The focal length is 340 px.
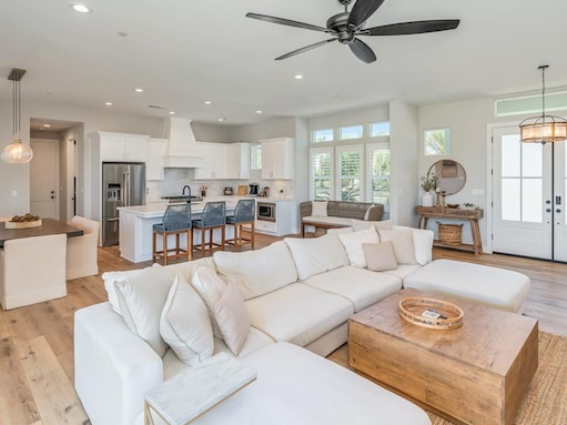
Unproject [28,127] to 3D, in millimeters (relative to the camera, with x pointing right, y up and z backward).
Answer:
(-4906, 1647, -6443)

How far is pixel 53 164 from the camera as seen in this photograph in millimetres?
8914

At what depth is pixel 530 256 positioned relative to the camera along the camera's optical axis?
19.2 feet

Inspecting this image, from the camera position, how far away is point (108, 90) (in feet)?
18.2

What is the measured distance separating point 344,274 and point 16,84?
571 cm

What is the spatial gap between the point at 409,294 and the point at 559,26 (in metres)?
2.99

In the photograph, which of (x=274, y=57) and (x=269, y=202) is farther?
(x=269, y=202)

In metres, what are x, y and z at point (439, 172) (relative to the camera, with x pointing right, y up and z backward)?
(3.13, 0.81, -6.72)

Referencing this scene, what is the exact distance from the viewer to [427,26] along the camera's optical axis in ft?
8.08

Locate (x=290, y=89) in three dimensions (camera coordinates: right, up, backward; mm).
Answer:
(110, 2057, -5568)

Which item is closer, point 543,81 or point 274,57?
point 274,57

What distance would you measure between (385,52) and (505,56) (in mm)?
1486

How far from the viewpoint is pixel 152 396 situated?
4.24ft

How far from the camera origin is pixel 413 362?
82.7 inches

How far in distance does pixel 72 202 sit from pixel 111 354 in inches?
299

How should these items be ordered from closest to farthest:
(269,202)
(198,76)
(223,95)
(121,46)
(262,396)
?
1. (262,396)
2. (121,46)
3. (198,76)
4. (223,95)
5. (269,202)

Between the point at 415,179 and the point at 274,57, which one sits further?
the point at 415,179

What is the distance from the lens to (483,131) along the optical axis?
20.1 feet

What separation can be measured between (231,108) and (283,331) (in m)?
5.81

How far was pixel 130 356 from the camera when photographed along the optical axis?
1.63 meters

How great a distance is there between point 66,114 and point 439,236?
7891 millimetres

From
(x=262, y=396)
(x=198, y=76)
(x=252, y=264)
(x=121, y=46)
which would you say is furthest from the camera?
(x=198, y=76)

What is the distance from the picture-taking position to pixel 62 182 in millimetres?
8728
